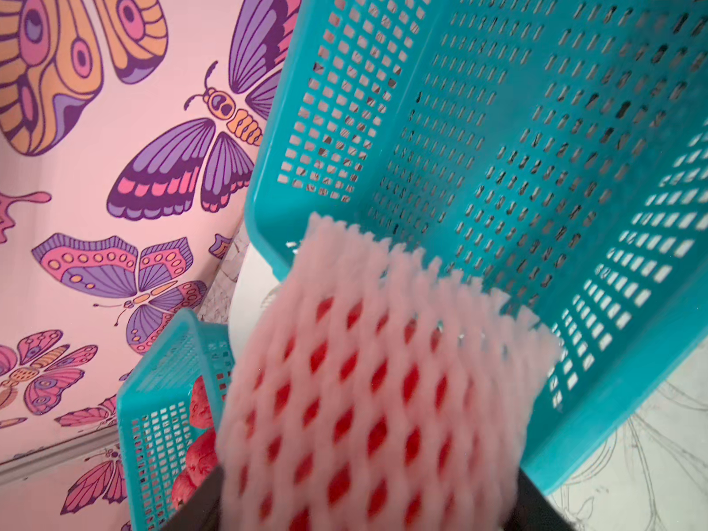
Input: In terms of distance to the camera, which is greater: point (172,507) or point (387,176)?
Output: point (172,507)
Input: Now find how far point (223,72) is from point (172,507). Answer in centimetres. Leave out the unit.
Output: 59.6
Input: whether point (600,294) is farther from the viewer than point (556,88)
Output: nope
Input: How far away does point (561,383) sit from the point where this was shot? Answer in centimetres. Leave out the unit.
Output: 13.4
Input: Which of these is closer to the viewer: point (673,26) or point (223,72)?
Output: point (673,26)
